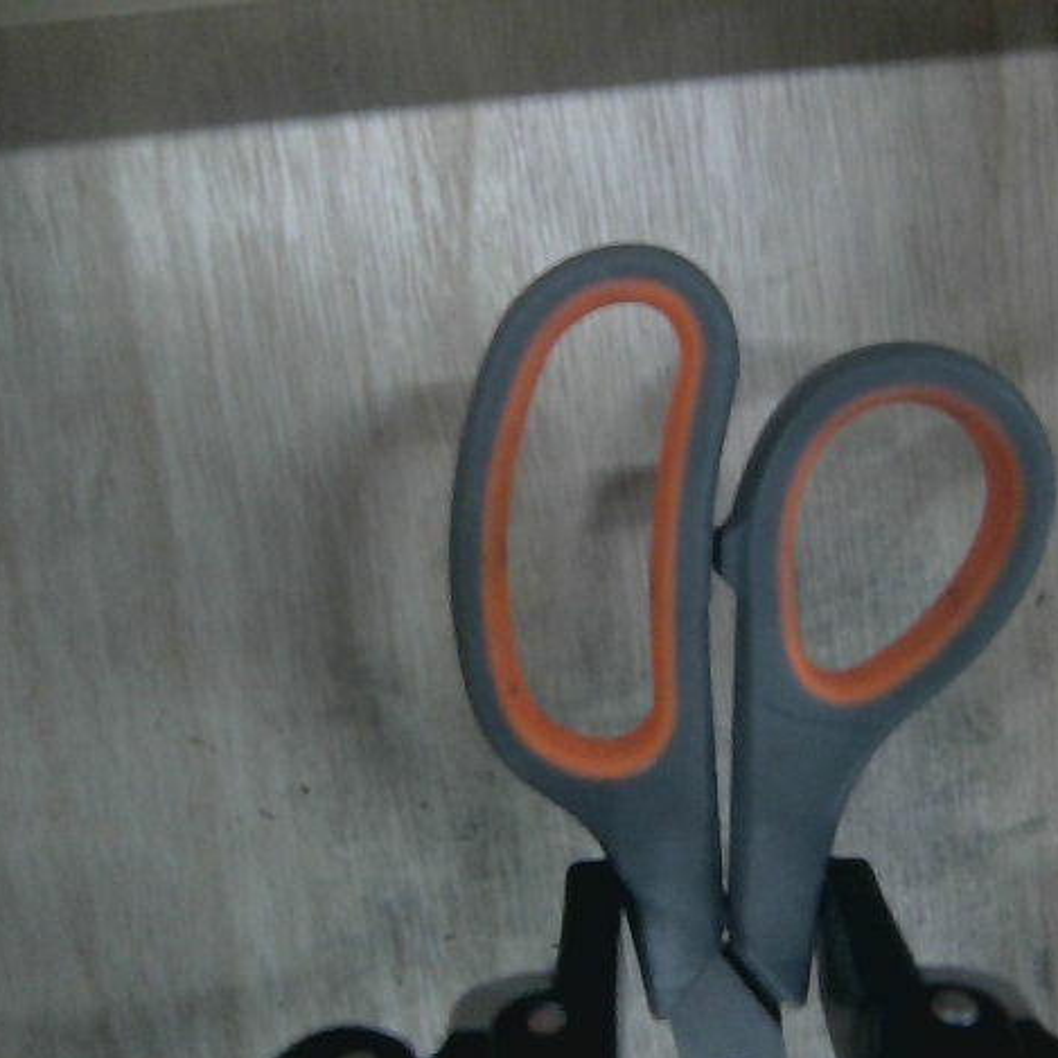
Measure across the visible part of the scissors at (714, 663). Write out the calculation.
Real size ≈ 6.5 cm
Edge pixels: (452, 534), (877, 743)
Apparent size = √((877 - 452)² + (743 - 534)²) = 474 px
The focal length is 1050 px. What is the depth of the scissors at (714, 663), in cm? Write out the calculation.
Distance from the camera = focal length · real size / apparent size = 1050 · 6.5 / 474 = 14.4 cm
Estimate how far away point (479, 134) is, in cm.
15.9
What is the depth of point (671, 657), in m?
0.14
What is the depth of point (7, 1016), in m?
0.17
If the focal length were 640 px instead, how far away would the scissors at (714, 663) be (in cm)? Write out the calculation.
Distance from the camera = focal length · real size / apparent size = 640 · 6.5 / 474 = 8.8 cm
